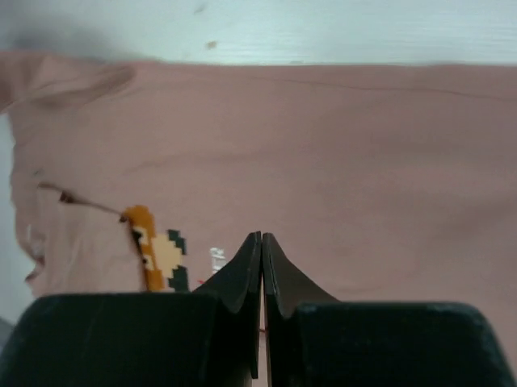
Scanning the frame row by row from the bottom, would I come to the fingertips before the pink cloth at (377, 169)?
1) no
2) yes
2) yes
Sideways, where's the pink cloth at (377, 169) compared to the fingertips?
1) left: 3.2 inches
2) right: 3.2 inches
2) right: 3.2 inches
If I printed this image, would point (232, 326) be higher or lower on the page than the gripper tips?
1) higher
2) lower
2) lower
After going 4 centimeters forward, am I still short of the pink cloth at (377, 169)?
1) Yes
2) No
1) Yes
